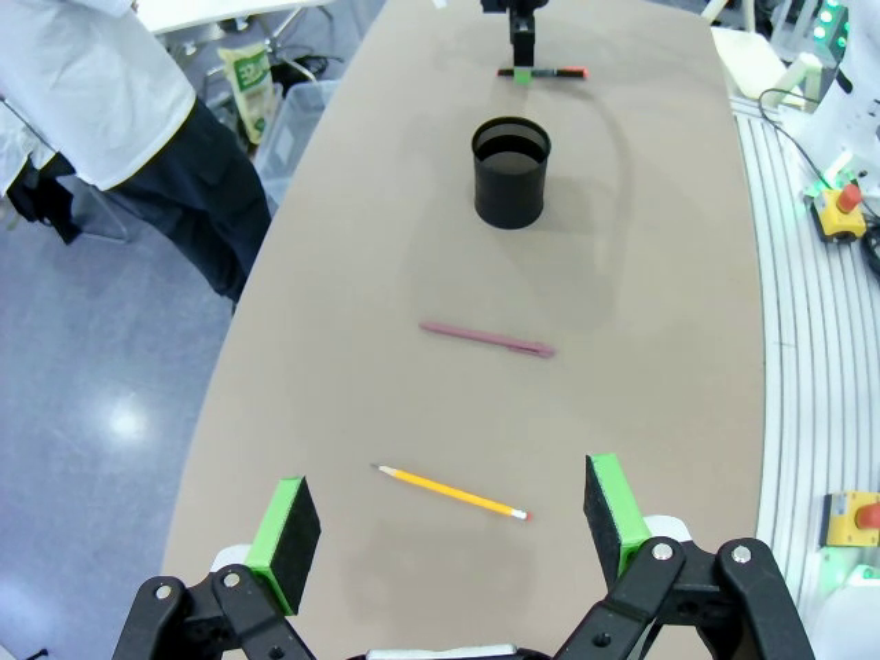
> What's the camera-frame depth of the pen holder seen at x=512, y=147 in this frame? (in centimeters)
Looks like 52.1 centimeters.
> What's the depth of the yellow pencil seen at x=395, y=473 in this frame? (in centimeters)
Looks like 46.8 centimeters.
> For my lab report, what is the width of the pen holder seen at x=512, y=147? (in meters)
About 0.071 meters across.
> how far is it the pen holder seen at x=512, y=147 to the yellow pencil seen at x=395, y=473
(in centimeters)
Close to 36.6 centimeters.
